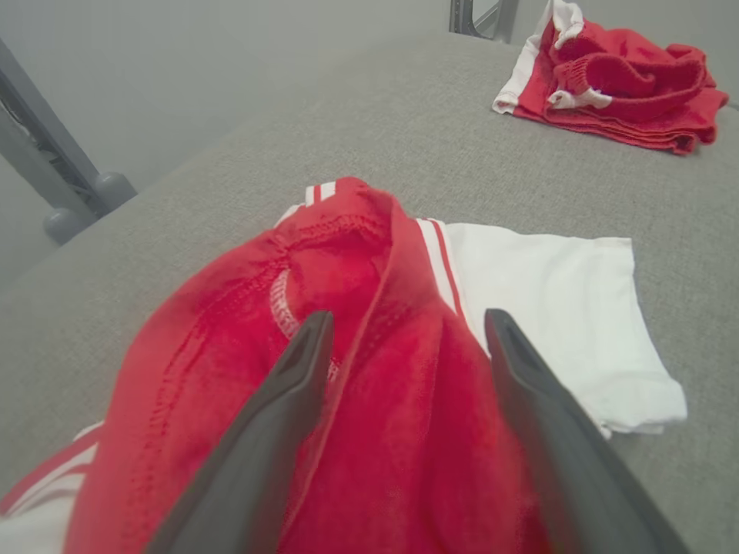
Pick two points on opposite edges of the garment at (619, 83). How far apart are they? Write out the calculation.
Physical size ≈ 18.5 cm
Edge pixels: (520, 53), (716, 113)
Size in pixels = √((716 − 520)² + (113 − 53)²) = 205 px
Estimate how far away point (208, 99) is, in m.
0.558
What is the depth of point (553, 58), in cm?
33.6
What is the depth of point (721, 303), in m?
0.215
